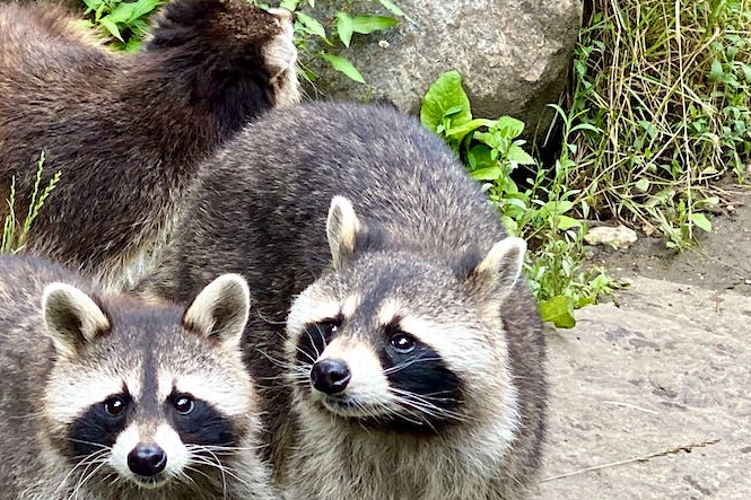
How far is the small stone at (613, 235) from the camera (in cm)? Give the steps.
Edge pixels: (583, 236), (637, 237)
Real size ≈ 24.1 cm
Size in the image = √((637 - 583)² + (237 - 236)²) = 54 px
Focal length ≈ 1430 px
Distance from the camera = focal length · real size / size in the image = 1430 · 24.1 / 54 = 638.2 cm
